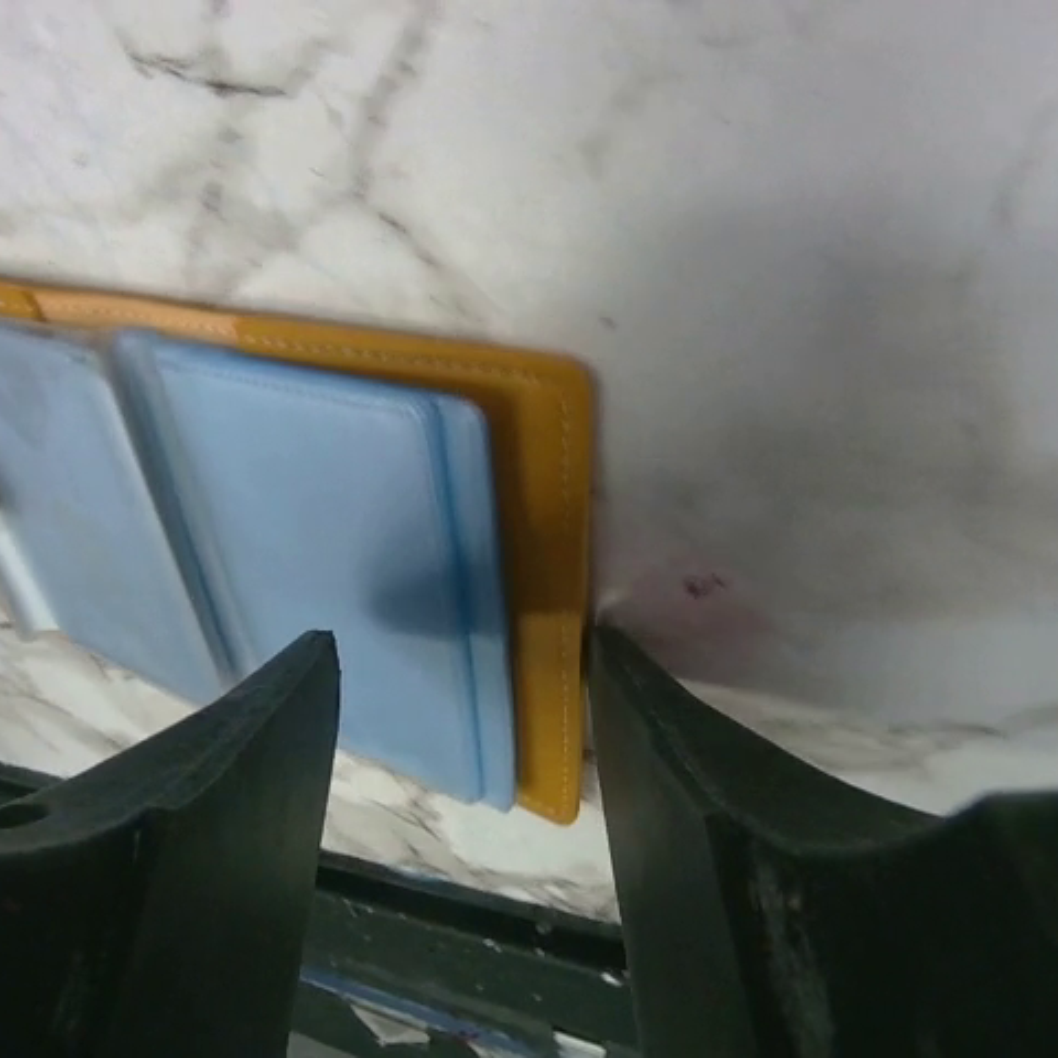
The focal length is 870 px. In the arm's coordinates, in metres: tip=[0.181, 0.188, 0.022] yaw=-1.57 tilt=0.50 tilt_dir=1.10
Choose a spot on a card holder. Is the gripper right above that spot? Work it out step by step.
Card holder: pixel (532, 397)
Spot straight below the gripper: (469, 637)
Gap right in the picture ≈ 0.009 m
Gap up in the picture ≈ 0.046 m
Picture right, in the arm's axes = (cos(yaw), sin(yaw)) = (cos(-1.57), sin(-1.57)) = (0.001, -1.000)
Picture up, in the arm's axes = (-sin(yaw), cos(yaw)) = (1.000, 0.001)
Move = gap right × picture right + gap up × picture up = 0.009 × (0.001, -1.000) + 0.046 × (1.000, 0.001) = (0.046, -0.009) m
New position = tip + move = (0.181, 0.188) + (0.046, -0.009) = (0.227, 0.179) m
Distance to move = √(0.046² + (-0.009)²) = 0.047 m
Lined up (within 0.02 m)? 0.047 ≥ 0.02, so no
